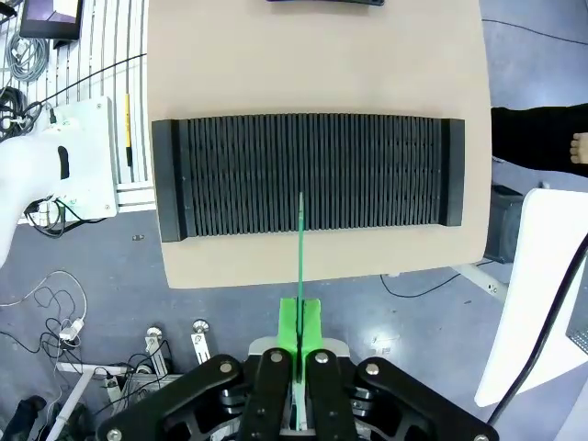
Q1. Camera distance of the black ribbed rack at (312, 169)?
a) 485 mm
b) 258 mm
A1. a

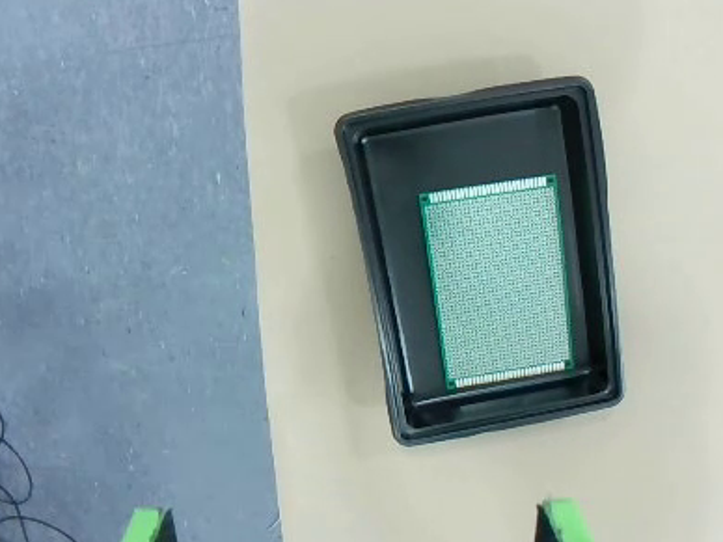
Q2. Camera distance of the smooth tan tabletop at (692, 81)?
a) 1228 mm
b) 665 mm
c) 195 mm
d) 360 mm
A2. d

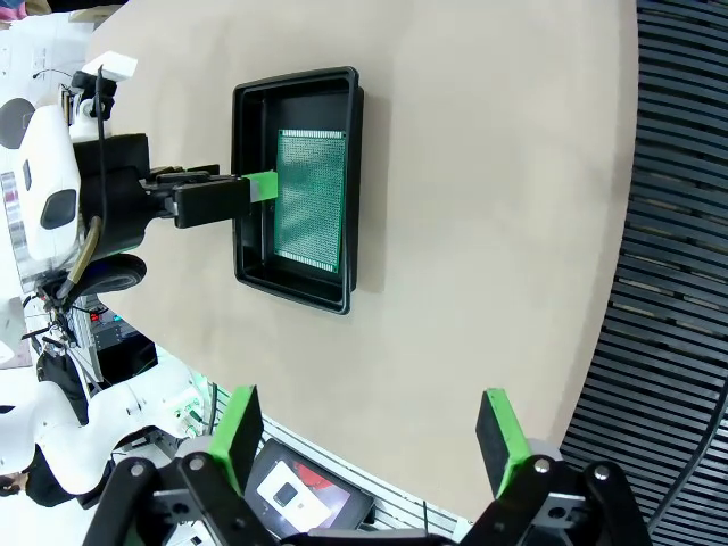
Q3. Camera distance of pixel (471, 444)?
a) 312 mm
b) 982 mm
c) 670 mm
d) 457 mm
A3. a

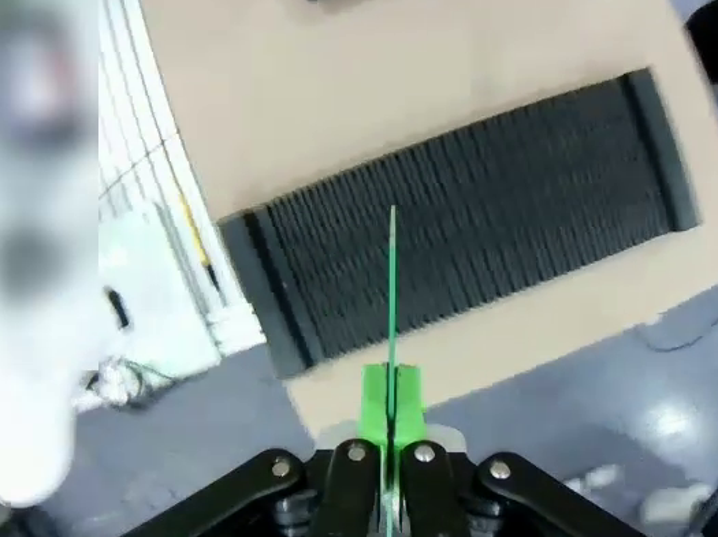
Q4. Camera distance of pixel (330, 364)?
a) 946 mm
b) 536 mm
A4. b

